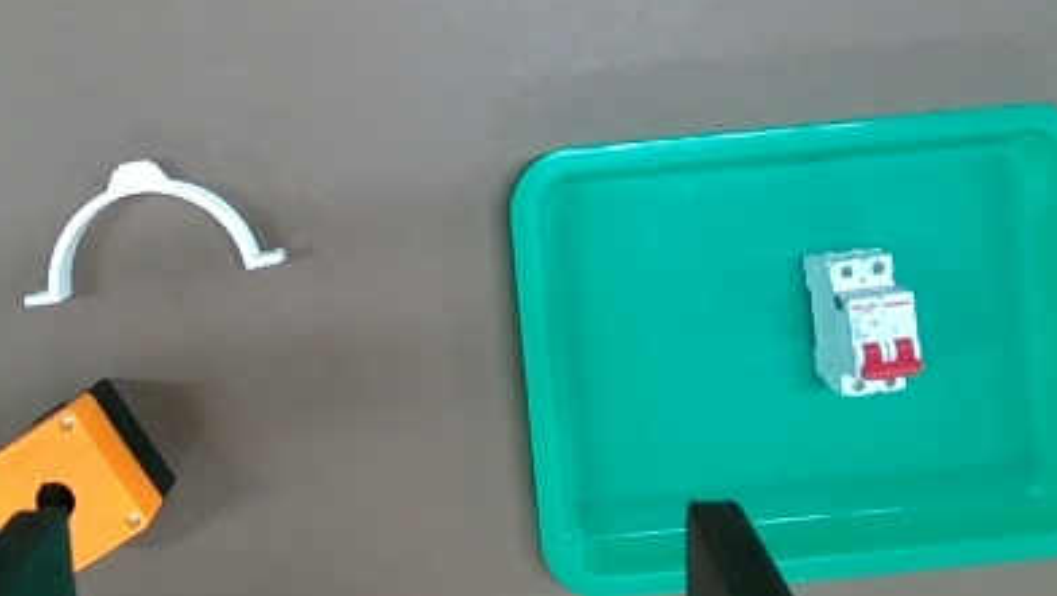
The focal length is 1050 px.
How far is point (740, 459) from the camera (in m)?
0.629
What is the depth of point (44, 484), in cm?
56.8
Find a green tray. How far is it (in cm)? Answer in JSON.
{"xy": [667, 327], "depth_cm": 62.5}
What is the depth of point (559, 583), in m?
0.634
